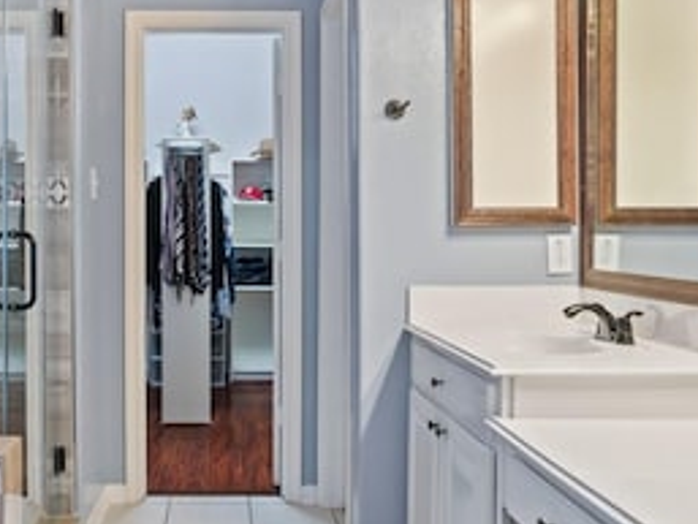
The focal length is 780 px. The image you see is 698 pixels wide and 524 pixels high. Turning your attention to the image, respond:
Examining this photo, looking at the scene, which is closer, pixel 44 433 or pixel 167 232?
pixel 44 433

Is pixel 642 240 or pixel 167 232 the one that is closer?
pixel 642 240

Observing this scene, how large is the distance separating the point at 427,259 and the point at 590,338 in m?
0.53

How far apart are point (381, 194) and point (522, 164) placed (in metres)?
0.45

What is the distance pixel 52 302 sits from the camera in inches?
109

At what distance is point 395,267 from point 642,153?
0.76 meters

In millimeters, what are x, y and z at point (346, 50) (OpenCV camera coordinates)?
(-24, -719, 2687)

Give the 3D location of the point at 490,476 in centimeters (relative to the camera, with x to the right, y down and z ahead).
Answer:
(30, 48, 182)

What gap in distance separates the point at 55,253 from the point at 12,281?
0.47m

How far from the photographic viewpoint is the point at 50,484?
2.64 metres

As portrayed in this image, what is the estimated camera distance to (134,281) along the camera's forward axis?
10.5ft

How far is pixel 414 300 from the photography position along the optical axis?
98.7 inches

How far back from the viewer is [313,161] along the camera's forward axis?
3.37 meters

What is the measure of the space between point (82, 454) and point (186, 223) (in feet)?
6.93

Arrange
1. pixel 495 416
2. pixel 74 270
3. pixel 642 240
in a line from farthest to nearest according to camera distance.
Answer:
pixel 74 270 > pixel 642 240 > pixel 495 416

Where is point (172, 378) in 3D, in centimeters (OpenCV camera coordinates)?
(-111, 73, 475)

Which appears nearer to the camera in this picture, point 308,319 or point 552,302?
point 552,302

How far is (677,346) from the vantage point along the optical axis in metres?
2.12

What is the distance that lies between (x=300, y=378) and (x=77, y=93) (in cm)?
150

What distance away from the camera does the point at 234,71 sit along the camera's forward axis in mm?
6266

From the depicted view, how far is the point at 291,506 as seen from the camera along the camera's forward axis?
3353 mm

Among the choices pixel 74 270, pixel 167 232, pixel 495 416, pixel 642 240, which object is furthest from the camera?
pixel 167 232

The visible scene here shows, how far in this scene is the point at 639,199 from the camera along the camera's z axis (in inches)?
93.0
